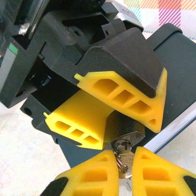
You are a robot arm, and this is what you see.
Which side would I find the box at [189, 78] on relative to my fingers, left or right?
Right.
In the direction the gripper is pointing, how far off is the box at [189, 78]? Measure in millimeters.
Approximately 56 millimeters.
